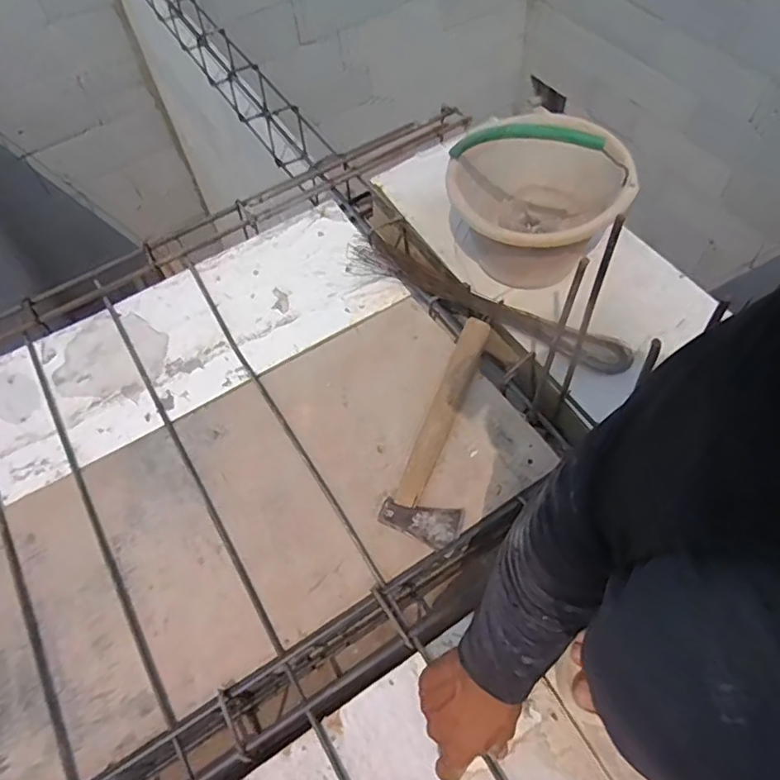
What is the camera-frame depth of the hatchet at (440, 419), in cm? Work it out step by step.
Edge pixels: (487, 323), (393, 529)
Actual span across the line of sight ≈ 29.5 cm
Span in the image = √((487 − 393)² + (529 − 323)²) = 226 px
Focal length ≈ 580 px
Distance from the camera = focal length × actual span ÷ span in the image = 580 × 29.5 ÷ 226 = 75.7 cm
